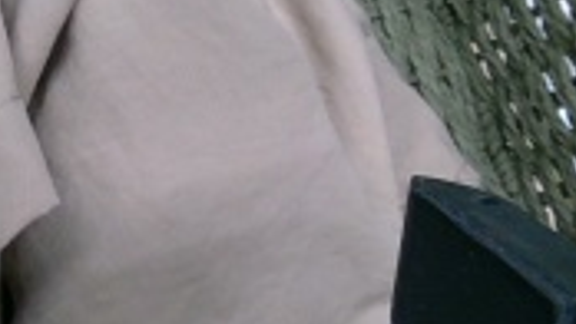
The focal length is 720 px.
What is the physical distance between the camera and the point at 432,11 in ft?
0.858

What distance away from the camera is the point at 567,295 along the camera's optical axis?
0.262ft

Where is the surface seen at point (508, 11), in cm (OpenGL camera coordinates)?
(6.3, 4.4, -23.6)

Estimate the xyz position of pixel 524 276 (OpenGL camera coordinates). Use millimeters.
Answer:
(25, -13, -84)

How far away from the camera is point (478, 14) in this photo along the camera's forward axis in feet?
0.810

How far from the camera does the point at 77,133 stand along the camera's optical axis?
0.460 feet

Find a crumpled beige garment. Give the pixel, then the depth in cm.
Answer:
(130, 239), 13.9 cm

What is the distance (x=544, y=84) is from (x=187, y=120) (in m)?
0.120

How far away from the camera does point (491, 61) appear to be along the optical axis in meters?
0.245

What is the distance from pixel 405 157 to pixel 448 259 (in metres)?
0.108

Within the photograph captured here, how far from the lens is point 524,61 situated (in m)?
0.231

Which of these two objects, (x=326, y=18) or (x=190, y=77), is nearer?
(x=190, y=77)

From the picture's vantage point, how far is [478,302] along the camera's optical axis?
0.297 ft

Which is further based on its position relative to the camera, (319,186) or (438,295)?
(319,186)

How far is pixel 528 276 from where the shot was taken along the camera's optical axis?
8.4cm

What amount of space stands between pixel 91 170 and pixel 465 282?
7.7cm

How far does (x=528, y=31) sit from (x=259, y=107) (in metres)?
0.105
